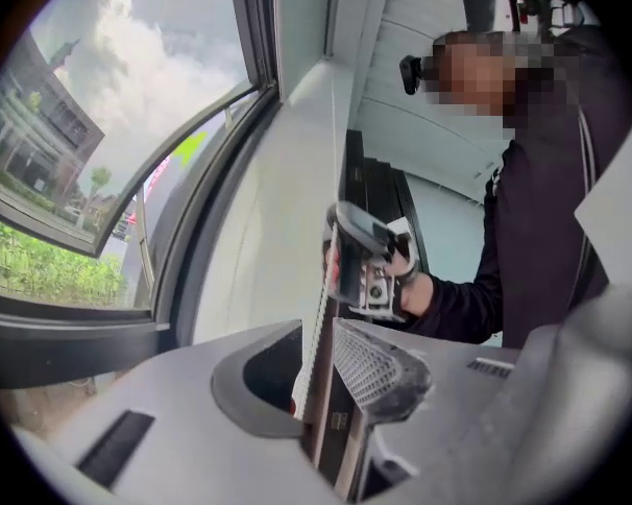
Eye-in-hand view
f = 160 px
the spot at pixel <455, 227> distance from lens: 1.55 m
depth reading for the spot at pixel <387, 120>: 1.20 m
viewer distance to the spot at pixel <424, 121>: 1.07 m
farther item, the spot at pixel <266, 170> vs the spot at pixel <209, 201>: The spot at pixel <266, 170>
